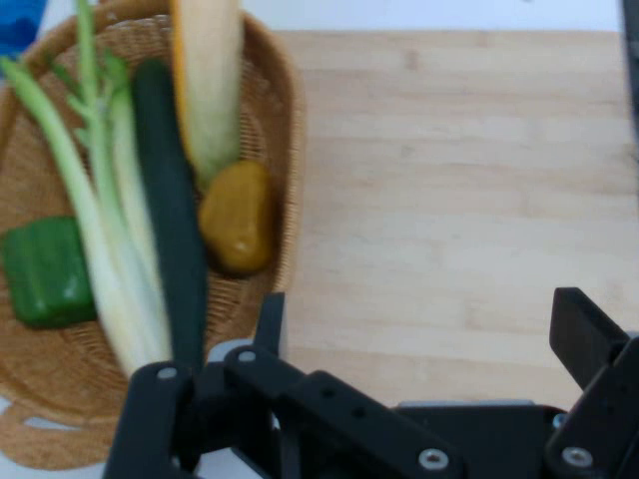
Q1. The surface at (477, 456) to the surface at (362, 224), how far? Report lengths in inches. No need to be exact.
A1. Best guess: 16 inches.

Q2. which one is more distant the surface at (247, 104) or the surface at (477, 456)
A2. The surface at (247, 104) is more distant.

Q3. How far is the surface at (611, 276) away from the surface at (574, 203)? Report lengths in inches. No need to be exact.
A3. Just about 3 inches.

